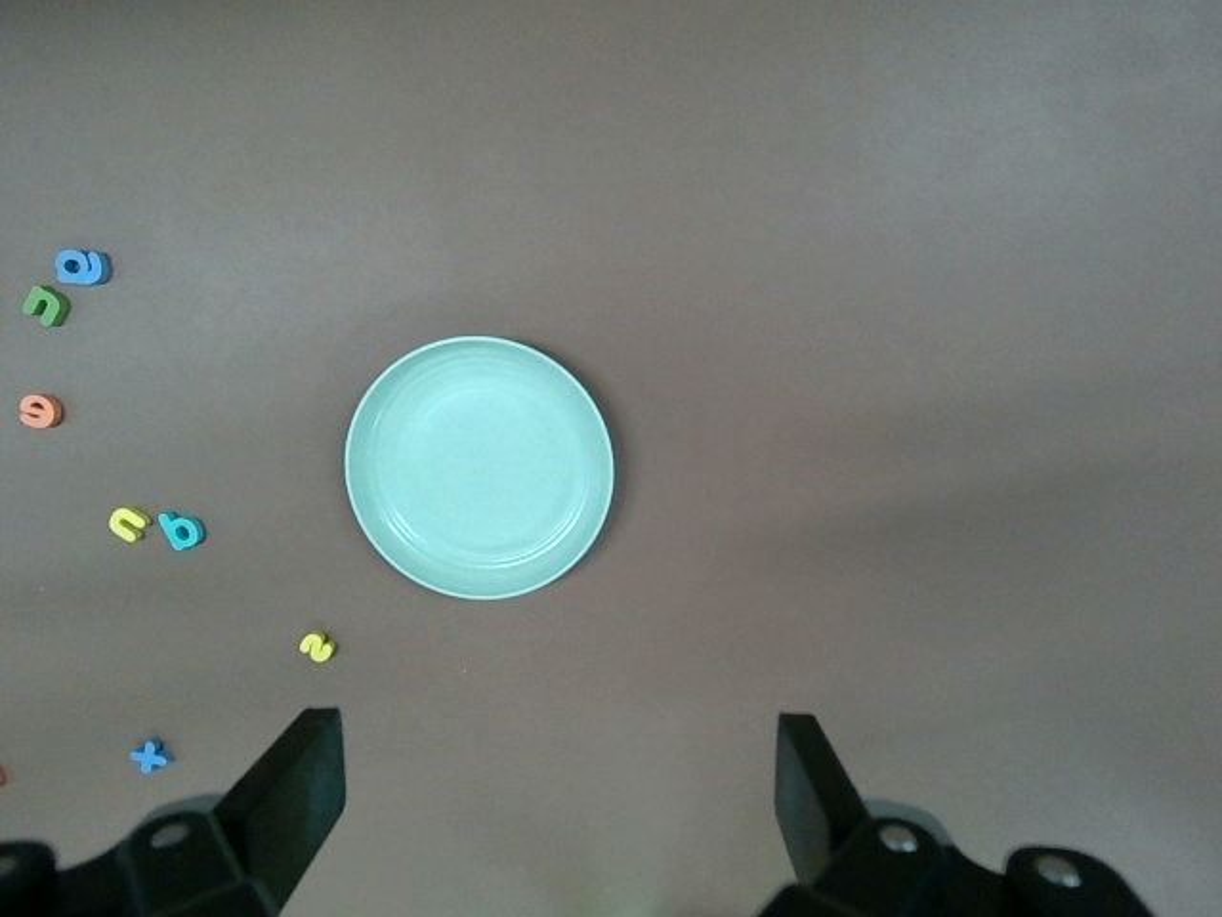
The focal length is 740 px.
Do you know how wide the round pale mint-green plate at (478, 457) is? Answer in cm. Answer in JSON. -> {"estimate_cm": 19.8}
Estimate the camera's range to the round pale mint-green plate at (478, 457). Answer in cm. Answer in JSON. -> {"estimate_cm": 56.4}
